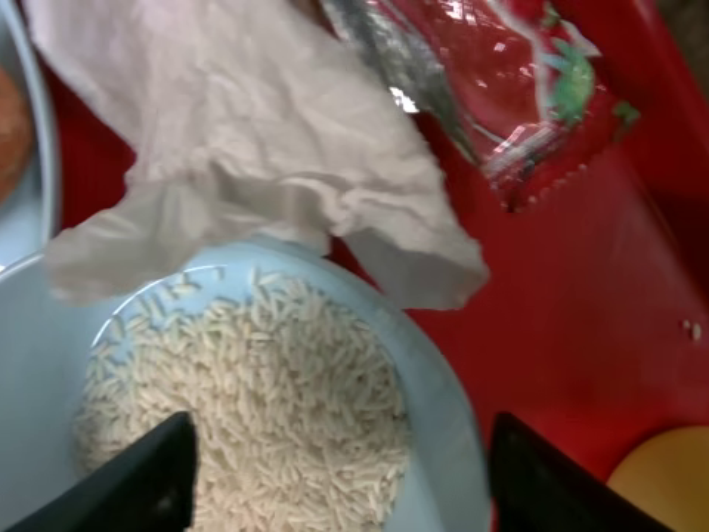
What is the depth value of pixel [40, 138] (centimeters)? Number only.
10.5

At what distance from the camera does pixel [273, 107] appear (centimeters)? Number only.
8.6

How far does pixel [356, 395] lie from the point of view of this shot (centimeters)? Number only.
11.7

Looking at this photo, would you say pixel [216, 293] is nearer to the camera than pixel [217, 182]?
No.

